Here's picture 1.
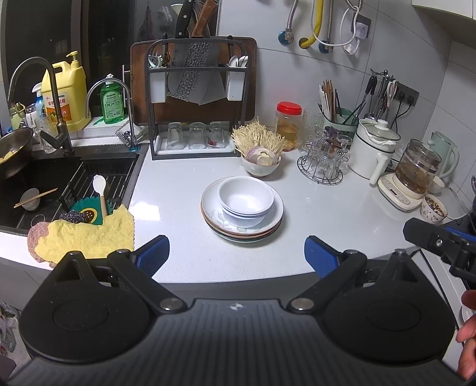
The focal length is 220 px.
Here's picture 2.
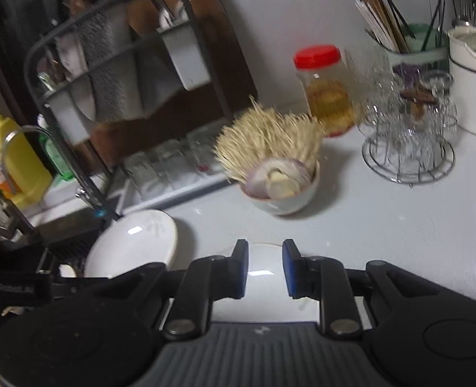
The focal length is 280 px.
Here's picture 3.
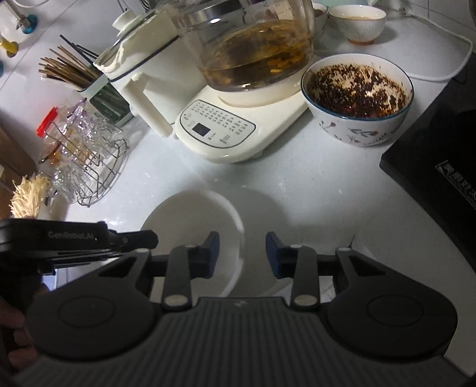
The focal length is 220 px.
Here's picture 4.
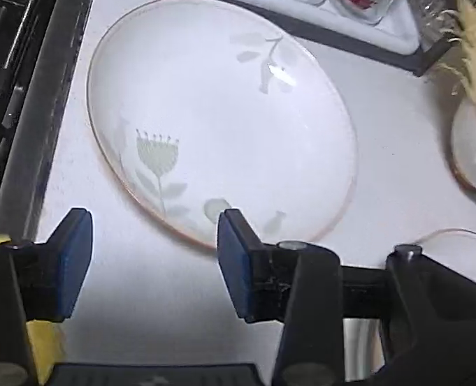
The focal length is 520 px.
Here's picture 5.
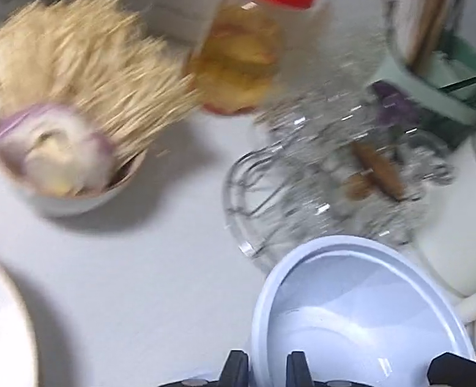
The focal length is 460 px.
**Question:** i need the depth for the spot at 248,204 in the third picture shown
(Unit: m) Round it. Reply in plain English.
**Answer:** The estimated depth of the spot at 248,204 in the third picture shown from the camera is 0.24 m.

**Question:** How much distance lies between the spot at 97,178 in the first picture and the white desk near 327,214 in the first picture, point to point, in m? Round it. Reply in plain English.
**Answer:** Measured point to point, the spot at 97,178 in the first picture and the white desk near 327,214 in the first picture are 0.73 m apart.

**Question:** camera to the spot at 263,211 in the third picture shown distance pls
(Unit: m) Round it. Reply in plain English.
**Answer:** Seen from the camera, the spot at 263,211 in the third picture shown lies at a depth of 0.22 m.

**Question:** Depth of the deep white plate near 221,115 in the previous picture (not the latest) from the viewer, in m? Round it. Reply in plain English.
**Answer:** Seen from the camera, the deep white plate near 221,115 in the previous picture (not the latest) lies at a depth of 0.36 m.

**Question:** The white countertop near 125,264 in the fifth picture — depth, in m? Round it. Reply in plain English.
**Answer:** In camera coordinates, the white countertop near 125,264 in the fifth picture has a depth of 0.35 m.

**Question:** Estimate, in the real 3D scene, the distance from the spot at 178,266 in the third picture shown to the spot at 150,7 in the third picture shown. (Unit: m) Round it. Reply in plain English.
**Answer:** The spot at 178,266 in the third picture shown and the spot at 150,7 in the third picture shown are 0.52 m apart.

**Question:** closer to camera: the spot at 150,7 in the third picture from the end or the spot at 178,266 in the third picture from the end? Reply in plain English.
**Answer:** For the spot at 150,7 in the third picture from the end versus the spot at 178,266 in the third picture from the end, closer to the camera is the spot at 178,266 in the third picture from the end.

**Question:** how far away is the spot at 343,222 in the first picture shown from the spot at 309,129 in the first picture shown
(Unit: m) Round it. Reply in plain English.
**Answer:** Going straight from the spot at 309,129 in the first picture shown to the spot at 343,222 in the first picture shown covers 0.38 m.

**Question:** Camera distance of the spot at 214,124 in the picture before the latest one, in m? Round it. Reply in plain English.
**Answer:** In camera coordinates, the spot at 214,124 in the picture before the latest one has a depth of 0.36 m.

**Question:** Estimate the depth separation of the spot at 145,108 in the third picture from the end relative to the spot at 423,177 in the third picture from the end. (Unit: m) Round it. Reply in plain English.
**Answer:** Along the optical axis, the spot at 145,108 in the third picture from the end is offset behind the spot at 423,177 in the third picture from the end by 0.12 m.

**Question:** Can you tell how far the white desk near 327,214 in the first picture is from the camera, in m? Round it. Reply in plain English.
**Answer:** The camera sees the white desk near 327,214 in the first picture at a depth of 0.58 m.

